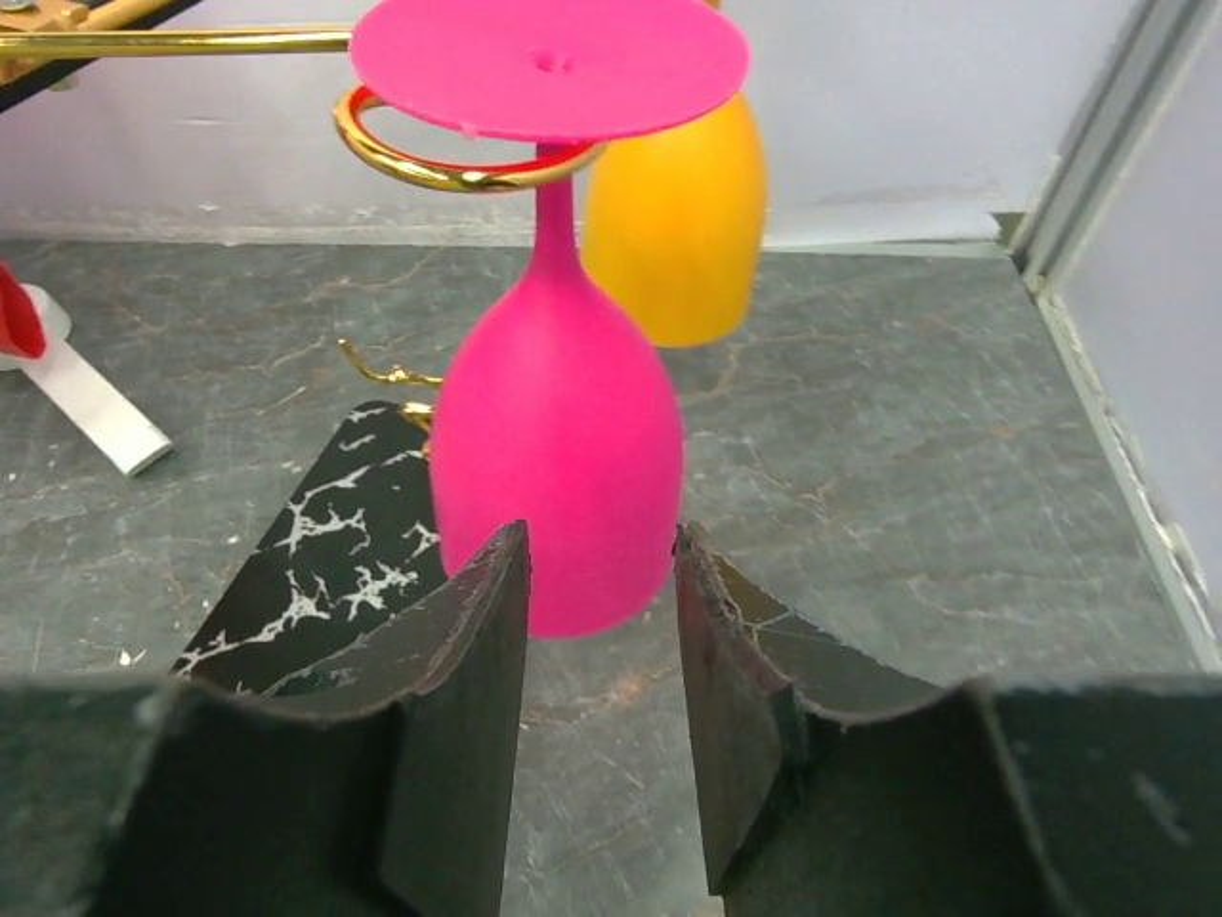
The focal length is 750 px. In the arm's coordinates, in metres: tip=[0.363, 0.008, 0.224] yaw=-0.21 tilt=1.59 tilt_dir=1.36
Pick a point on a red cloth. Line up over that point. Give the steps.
Red cloth: at (23, 339)
Going straight down, the gripper lands at: (610, 826)
Offset right in the image ≈ -0.326 m
Offset up in the image ≈ 0.236 m
Image right, in the arm's axes = (cos(yaw), sin(yaw)) = (cos(-0.21), sin(-0.21)) = (0.978, -0.208)
Image up, in the arm's axes = (-sin(yaw), cos(yaw)) = (0.208, 0.978)
Move = offset right * image right + offset up * image up = -0.326 * (0.978, -0.208) + 0.236 * (0.208, 0.978) = (-0.270, 0.299) m
Goal = tip + move = (0.363, 0.008) + (-0.270, 0.299) = (0.093, 0.307) m
Distance to move = sqrt((-0.270)^2 + 0.299^2) = 0.403 m
Lined up before the move (within 0.02 m)? 0.403 >= 0.02, so no
